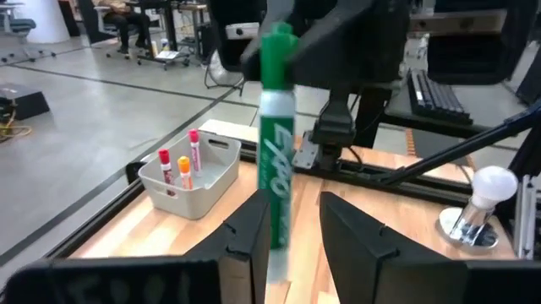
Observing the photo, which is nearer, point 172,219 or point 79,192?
point 172,219

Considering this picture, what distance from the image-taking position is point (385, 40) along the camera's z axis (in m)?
0.141

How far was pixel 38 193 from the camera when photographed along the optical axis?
5.898 feet

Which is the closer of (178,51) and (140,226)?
(140,226)

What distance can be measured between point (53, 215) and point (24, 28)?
14.638ft

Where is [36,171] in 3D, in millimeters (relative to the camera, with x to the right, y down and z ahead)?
(-1745, 121, 2000)

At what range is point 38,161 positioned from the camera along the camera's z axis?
6.860ft

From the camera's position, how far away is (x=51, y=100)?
3041 millimetres

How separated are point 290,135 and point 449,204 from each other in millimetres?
596

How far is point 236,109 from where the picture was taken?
305.6cm

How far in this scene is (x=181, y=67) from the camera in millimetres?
4290

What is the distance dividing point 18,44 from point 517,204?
634.4 cm

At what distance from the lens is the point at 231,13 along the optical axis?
0.647 feet

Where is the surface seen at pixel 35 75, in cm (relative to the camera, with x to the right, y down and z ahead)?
(-322.4, -107.6, 368.5)

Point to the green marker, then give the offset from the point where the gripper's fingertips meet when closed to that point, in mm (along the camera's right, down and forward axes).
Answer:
[275, 169], offset (-9, -13, 11)

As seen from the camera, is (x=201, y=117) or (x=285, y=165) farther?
(x=201, y=117)

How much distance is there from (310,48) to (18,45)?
6.251 m

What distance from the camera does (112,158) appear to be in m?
2.181
